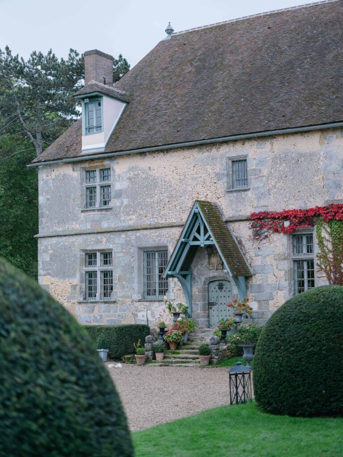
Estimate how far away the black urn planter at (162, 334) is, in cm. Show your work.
Edges: (162, 326), (160, 340)
Real size: about 36.9 cm
Size in the image = sqrt((162 - 160)^2 + (340 - 326)^2) = 14 px
Focal length: about 650 px
Depth = focal length * real size / size in the image = 650 * 36.9 / 14 = 1713.2 cm
